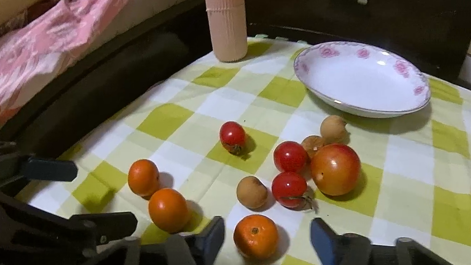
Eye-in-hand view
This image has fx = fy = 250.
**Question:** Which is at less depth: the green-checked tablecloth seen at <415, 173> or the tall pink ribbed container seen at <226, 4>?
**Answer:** The nearer one is the green-checked tablecloth.

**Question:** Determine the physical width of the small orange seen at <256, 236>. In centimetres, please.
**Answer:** 3.2 centimetres, roughly.

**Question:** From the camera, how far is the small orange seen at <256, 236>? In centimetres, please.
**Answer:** It's roughly 16.5 centimetres from the lens.

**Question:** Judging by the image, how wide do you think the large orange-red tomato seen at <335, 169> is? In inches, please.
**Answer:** 1.6 inches, roughly.

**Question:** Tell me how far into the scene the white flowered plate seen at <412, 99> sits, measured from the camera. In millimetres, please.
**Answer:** About 277 millimetres from the camera.

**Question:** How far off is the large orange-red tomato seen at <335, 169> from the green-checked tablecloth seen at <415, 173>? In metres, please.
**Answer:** About 0.098 metres, straight-line.

